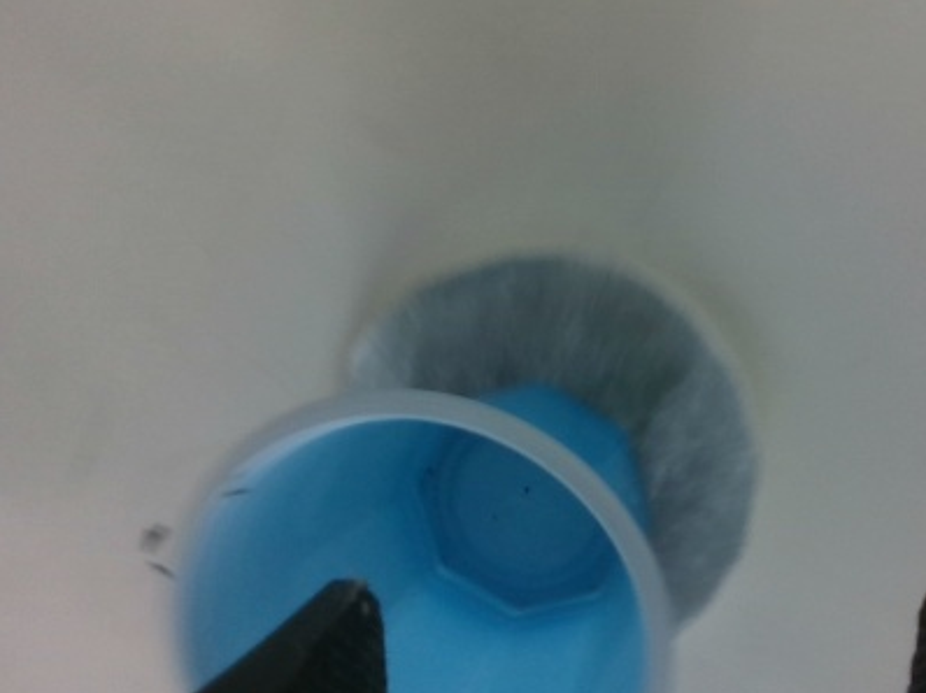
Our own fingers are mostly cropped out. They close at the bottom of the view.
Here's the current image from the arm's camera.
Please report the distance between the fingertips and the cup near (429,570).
around 105 mm
